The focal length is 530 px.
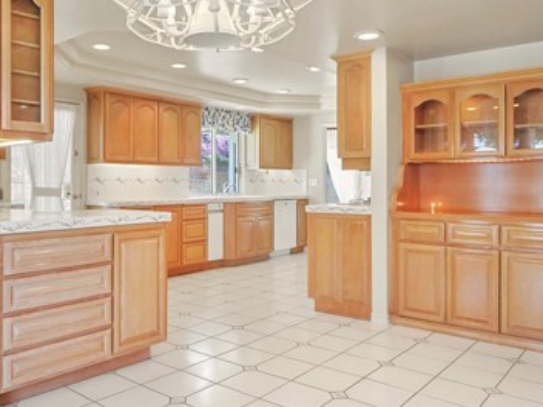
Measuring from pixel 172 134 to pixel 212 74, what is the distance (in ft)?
3.80

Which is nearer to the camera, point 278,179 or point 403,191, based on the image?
point 403,191

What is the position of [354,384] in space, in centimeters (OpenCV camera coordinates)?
(47, 105, 310)

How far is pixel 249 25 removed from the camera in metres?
1.93

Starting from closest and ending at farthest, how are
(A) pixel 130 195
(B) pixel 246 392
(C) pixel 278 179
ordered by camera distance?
(B) pixel 246 392 → (A) pixel 130 195 → (C) pixel 278 179

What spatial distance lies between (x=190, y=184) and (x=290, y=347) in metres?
4.28

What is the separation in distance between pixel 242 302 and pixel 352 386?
220cm

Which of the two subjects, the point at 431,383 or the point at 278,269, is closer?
the point at 431,383

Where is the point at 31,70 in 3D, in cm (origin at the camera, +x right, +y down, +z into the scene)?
(-132, -73, 282)

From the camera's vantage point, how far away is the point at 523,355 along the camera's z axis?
3.77 m

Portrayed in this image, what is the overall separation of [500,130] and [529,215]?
0.70m

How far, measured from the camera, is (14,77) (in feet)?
9.05

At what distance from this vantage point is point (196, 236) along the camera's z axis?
6.69m

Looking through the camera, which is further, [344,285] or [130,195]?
[130,195]

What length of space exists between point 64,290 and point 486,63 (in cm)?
379

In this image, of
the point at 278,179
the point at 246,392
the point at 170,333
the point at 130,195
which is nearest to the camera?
the point at 246,392

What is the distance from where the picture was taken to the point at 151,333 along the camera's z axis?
11.0ft

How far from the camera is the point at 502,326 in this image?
3.97m

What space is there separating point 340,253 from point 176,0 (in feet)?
10.8

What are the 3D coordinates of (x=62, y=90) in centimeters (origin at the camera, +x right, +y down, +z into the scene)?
(-237, -128, 581)

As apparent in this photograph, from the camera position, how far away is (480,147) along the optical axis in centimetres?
435

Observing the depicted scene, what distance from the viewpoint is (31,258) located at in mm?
2667

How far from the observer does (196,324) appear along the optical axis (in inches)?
170
